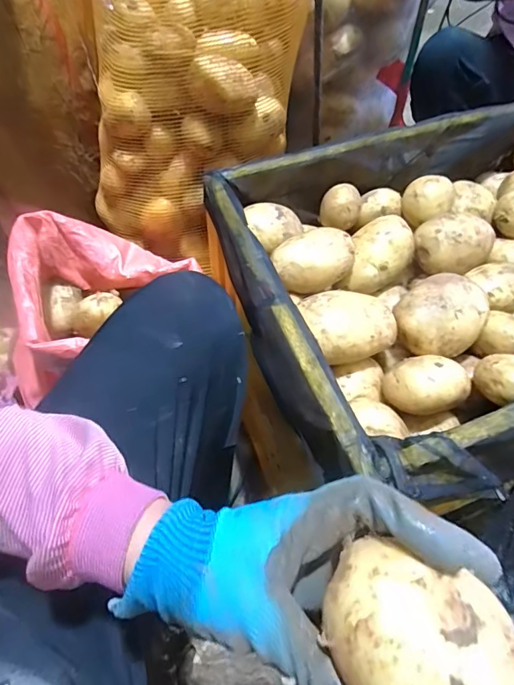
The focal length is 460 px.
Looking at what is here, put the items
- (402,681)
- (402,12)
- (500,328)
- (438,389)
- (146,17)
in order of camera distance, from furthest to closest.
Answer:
(402,12), (146,17), (500,328), (438,389), (402,681)

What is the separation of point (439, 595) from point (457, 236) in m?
0.45

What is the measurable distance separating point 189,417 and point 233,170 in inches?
12.92

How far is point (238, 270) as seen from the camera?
482mm

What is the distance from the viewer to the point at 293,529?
25.2 centimetres

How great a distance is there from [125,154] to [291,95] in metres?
0.31

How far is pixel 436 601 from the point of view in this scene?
0.709ft

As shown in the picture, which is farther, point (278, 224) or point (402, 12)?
point (402, 12)

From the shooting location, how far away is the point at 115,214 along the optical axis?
791mm

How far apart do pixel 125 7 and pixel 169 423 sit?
616 millimetres

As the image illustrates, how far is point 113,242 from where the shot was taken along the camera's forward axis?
2.386 ft

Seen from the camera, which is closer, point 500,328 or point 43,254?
point 500,328

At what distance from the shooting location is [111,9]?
63.7 centimetres

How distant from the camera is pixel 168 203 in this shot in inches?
28.81

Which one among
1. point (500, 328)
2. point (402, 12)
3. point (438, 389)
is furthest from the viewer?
point (402, 12)

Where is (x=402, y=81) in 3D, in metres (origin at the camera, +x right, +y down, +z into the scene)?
(0.242, -0.435, 0.729)

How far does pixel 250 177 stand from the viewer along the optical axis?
57.2cm

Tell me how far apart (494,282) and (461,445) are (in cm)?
28.2

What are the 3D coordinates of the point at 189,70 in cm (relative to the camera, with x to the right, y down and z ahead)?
(-9.4, -38.0, 59.4)

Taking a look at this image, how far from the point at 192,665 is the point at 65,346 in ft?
1.51

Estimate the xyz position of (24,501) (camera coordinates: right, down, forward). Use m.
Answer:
(-0.145, 0.097, 0.287)

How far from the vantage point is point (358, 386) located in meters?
0.50

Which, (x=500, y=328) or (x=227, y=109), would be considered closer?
(x=500, y=328)
